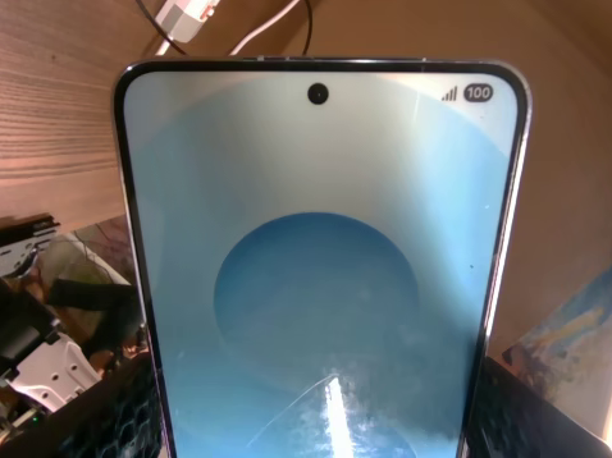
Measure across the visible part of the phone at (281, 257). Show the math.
Actual size: about 7.0 cm
Opposite edges: (135, 257), (503, 257)
Apparent size = 503 - 135 = 368 px
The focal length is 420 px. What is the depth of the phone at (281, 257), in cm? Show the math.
Depth = focal length * actual size / apparent size = 420 * 7.0 / 368 = 8.0 cm
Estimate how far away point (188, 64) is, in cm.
6.8
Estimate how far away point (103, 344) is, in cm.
176.7
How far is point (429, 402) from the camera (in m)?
0.088
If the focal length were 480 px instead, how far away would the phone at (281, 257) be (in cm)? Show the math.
Depth = focal length * actual size / apparent size = 480 * 7.0 / 368 = 9.1 cm
